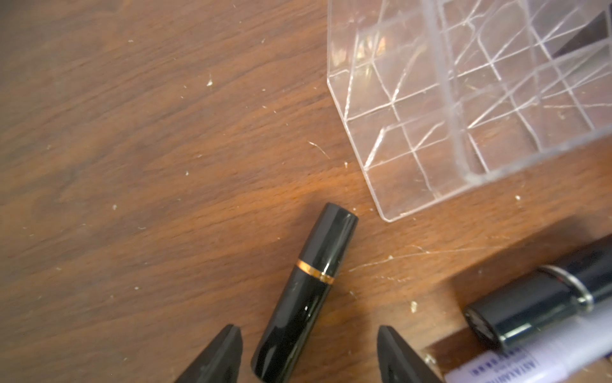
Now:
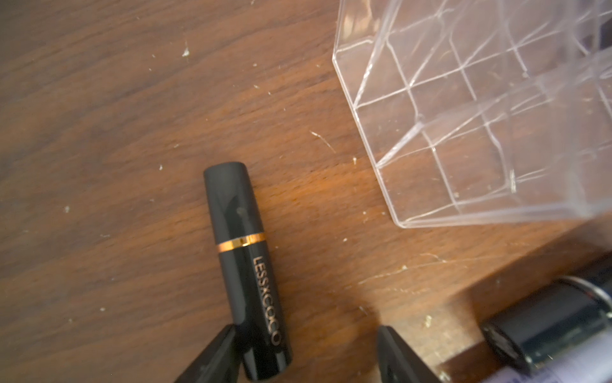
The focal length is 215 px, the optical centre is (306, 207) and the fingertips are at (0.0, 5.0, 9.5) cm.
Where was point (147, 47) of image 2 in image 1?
[180, 80]
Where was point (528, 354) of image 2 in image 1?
[501, 334]
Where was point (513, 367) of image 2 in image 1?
[493, 350]
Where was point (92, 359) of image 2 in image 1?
[126, 329]
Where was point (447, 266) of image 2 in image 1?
[430, 257]
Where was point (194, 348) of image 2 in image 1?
[207, 323]
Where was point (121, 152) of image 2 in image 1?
[157, 161]
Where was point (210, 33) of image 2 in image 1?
[229, 67]
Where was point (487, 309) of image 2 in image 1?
[469, 296]
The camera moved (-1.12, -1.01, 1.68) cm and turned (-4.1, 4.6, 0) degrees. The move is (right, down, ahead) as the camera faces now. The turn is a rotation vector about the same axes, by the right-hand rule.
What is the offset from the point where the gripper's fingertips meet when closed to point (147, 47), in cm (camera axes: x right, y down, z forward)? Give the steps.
Match in image 1: (180, 80)
Lens distortion: small
Without the rotation = (180, 80) rotated by (4.1, -4.6, 0) degrees = (149, 50)
Parallax in y = 50 - 47 = 3 px, too small to triangulate
Depth by eye ≈ 11.4 cm
Right of the camera ≈ -8.4 cm
Down from the camera ≈ -8.0 cm
From the fingertips = (right, down, depth) - fingertips = (-8.4, -8.0, 11.4) - (0.0, 5.0, 9.5) = (-8.4, -13.0, 1.9) cm
Would closing now pinch that exact spot? no
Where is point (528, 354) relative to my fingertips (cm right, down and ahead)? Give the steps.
Match in image 1: (501, 334)
Lens distortion: small
Without the rotation = (501, 334) rotated by (4.1, -4.6, 0) degrees = (465, 307)
Parallax in x = 465 - 528 = -63 px
Pixels from centre = 465 - 306 = 159 px
Depth = (focal length * move right - pixels from centre * move ahead) / parallax = (215 * (-1.12) - 159 * 1.68) / (-63) = (-240.8 - 267.12) / (-63) = -507.92 / (-63) = 8.1 cm
Right of the camera ≈ 8.4 cm
Down from the camera ≈ 5.1 cm
From the fingertips = (right, down, depth) - fingertips = (8.4, 5.1, 8.1) - (0.0, 5.0, 9.5) = (8.4, 0.1, -1.4) cm
Would closing now pinch that exact spot? no
